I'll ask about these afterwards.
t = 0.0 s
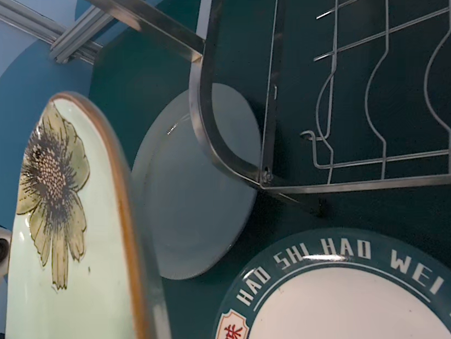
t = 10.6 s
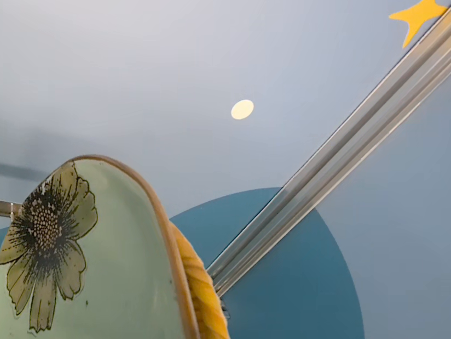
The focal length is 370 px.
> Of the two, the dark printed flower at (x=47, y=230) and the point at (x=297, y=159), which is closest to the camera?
the dark printed flower at (x=47, y=230)
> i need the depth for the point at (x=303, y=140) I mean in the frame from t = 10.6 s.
about 523 mm
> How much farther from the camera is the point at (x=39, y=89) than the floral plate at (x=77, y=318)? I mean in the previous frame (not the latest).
about 585 mm
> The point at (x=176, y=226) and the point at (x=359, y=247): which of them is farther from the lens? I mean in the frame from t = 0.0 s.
the point at (x=176, y=226)
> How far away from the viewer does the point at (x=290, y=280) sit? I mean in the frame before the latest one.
about 337 mm
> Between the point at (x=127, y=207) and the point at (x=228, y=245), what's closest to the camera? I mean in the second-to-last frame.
the point at (x=127, y=207)
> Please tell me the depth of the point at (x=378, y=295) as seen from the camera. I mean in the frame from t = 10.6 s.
about 506 mm
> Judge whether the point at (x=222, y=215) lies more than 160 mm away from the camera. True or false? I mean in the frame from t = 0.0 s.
true
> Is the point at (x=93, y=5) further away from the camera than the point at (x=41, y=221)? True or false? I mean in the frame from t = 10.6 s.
true
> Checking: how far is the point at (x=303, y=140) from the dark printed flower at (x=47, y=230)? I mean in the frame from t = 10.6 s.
about 389 mm
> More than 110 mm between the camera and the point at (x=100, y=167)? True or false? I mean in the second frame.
true
